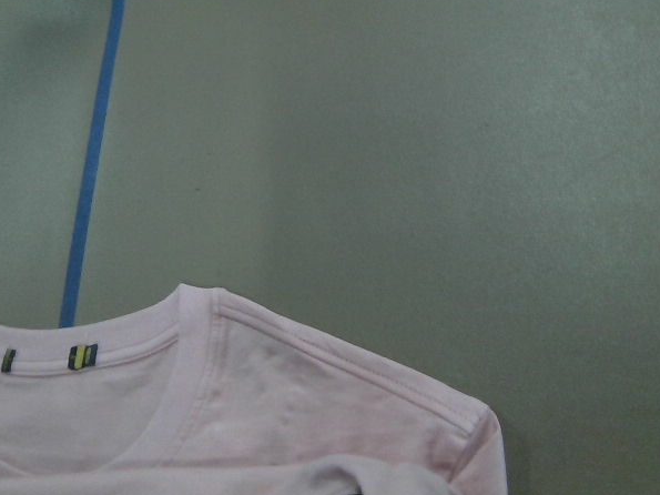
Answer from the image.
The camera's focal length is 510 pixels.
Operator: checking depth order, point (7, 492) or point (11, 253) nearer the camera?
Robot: point (7, 492)
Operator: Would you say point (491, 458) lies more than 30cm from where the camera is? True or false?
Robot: false
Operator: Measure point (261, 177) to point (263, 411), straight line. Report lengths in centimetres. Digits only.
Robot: 11.7
